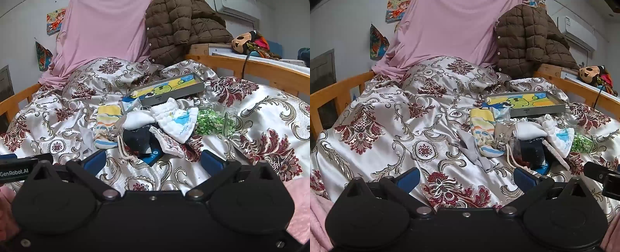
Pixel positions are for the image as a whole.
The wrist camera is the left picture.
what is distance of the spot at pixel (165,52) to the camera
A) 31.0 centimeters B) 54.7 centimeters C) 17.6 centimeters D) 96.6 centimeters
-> D)
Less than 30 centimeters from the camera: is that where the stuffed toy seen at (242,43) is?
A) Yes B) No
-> B)
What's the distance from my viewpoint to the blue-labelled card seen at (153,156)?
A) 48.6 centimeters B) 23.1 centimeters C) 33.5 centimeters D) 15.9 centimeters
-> C)
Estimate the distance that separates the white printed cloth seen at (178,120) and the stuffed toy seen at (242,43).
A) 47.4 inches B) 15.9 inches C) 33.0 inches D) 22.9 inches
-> D)
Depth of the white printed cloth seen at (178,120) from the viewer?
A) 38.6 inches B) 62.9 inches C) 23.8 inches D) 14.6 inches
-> D)
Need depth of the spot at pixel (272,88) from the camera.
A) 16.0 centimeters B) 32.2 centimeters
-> B)
